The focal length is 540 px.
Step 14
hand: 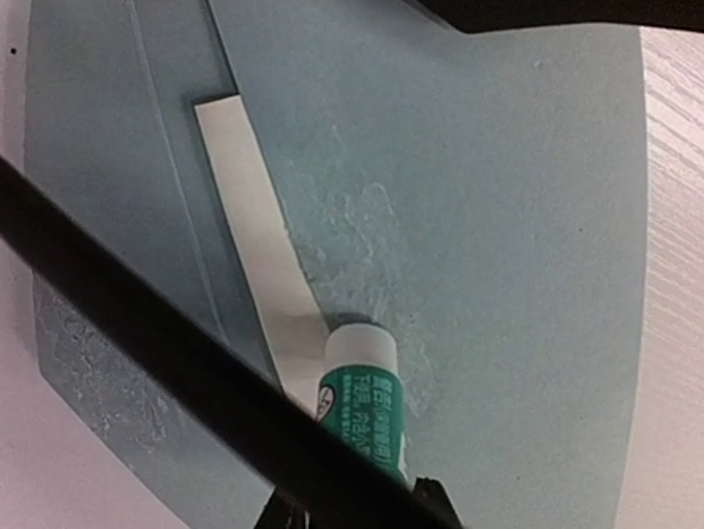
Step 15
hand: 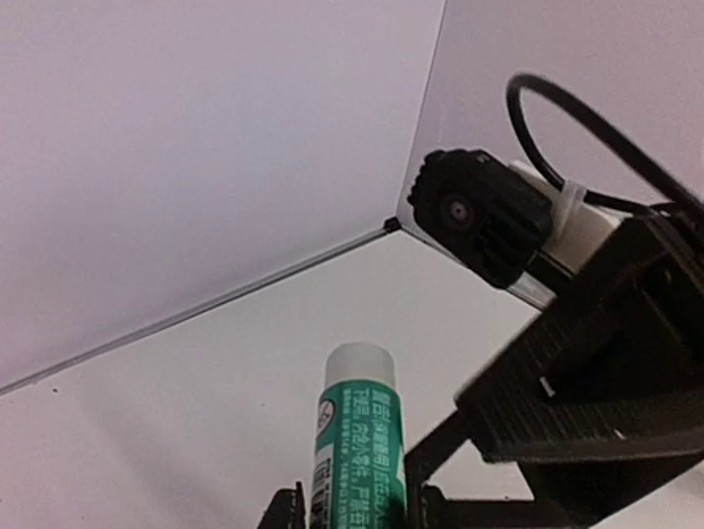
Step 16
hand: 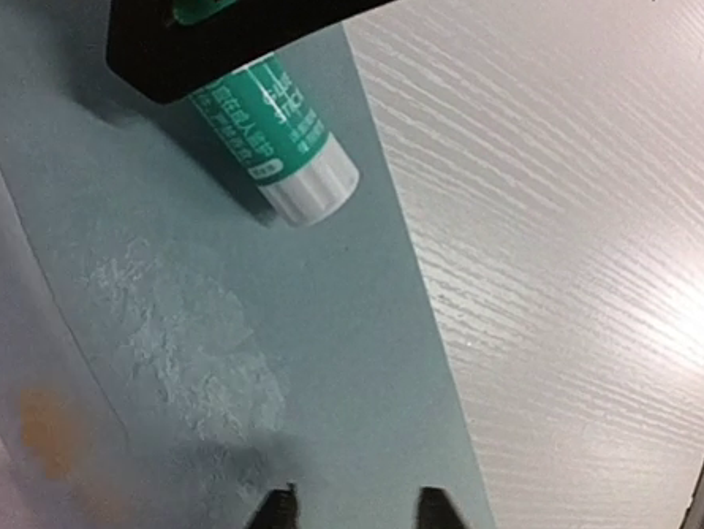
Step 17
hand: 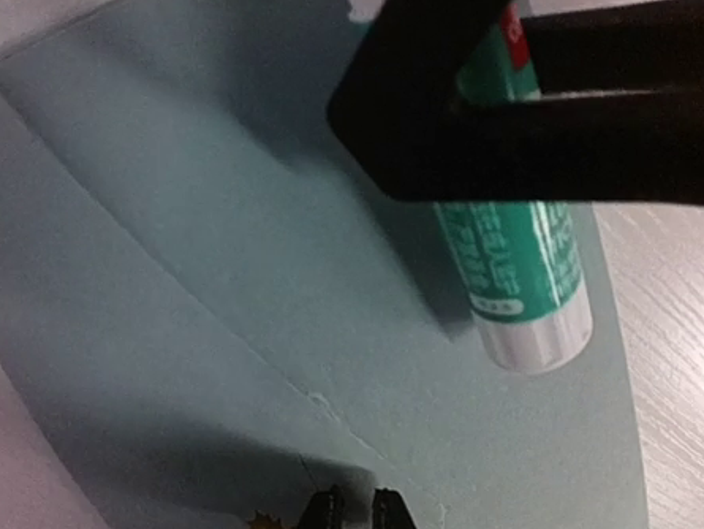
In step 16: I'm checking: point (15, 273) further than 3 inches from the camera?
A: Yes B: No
A: Yes
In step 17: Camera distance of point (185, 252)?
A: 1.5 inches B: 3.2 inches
B: 3.2 inches
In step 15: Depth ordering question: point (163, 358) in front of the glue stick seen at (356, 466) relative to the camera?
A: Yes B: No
B: No
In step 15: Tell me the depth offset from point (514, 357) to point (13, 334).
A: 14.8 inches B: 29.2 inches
A: 14.8 inches
